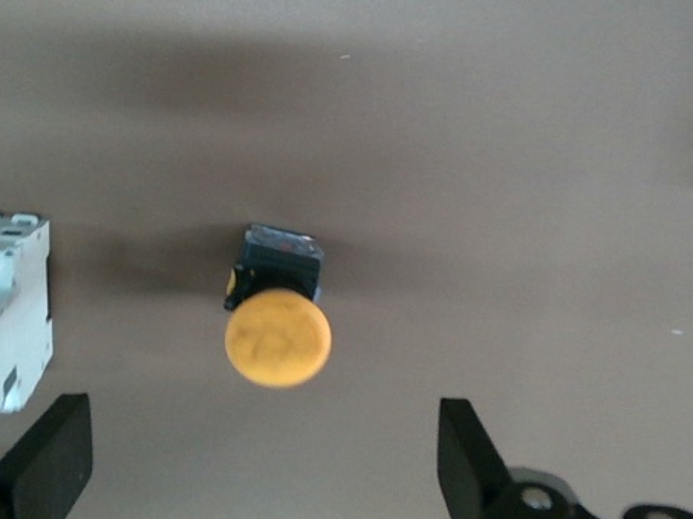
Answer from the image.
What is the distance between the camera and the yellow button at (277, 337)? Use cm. 21.6 cm
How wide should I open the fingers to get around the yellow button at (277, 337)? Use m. 0.039 m
